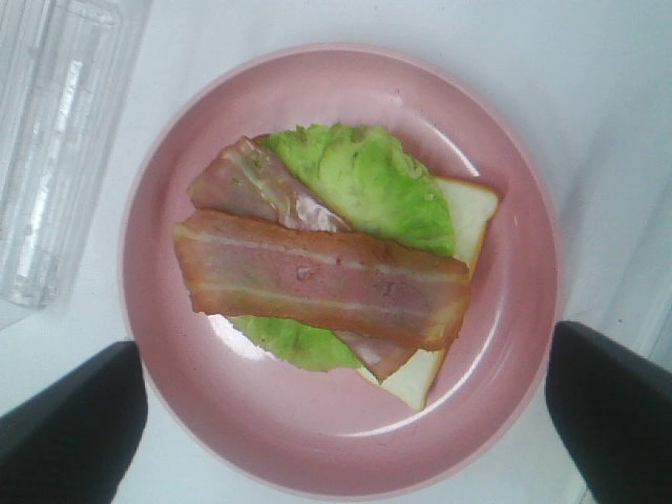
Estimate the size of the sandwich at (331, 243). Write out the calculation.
Physical span ≈ 13.3 cm
Edges: (188, 191), (469, 294)
Span in the image = √((469 − 188)² + (294 − 191)²) = 299 px
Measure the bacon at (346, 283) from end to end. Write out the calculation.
Physical span ≈ 13.1 cm
Edges: (177, 255), (467, 304)
Span in the image = √((467 − 177)² + (304 − 255)²) = 294 px
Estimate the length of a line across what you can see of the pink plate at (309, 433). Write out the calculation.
Physical span ≈ 20.0 cm
Edges: (123, 271), (558, 271)
Span in the image = 558 − 123 = 435 px
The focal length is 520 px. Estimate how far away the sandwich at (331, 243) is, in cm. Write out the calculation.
Distance from the camera = focal length × physical span / span in the image = 520 × 13.3 / 299 = 23.1 cm
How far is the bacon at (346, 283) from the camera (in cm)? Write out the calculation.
Distance from the camera = focal length × physical span / span in the image = 520 × 13.1 / 294 = 23.2 cm
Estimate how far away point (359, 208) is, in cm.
23.6
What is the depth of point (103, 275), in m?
0.291
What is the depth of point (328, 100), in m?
0.258
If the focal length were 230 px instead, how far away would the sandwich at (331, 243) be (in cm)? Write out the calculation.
Distance from the camera = focal length × physical span / span in the image = 230 × 13.3 / 299 = 10.2 cm
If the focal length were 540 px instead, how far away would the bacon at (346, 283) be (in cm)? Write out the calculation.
Distance from the camera = focal length × physical span / span in the image = 540 × 13.1 / 294 = 24.1 cm
